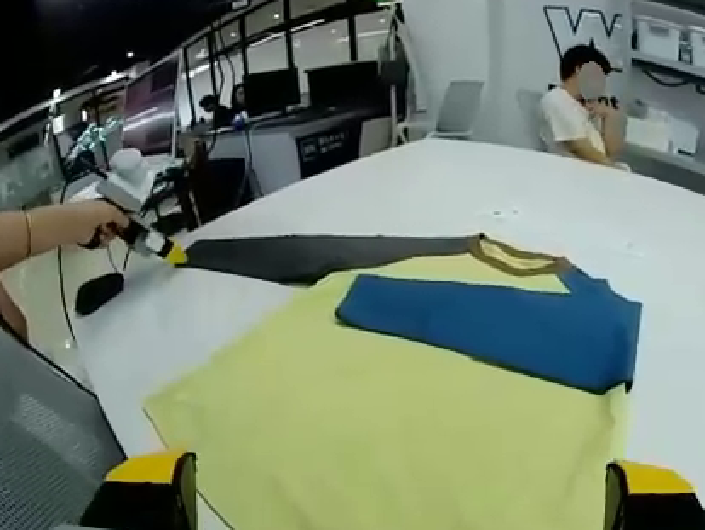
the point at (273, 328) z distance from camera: 14.0 in
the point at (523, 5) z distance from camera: 74.8 in
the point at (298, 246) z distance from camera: 20.4 in
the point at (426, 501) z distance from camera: 7.2 in
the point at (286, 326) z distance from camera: 14.0 in
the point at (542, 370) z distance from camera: 10.0 in
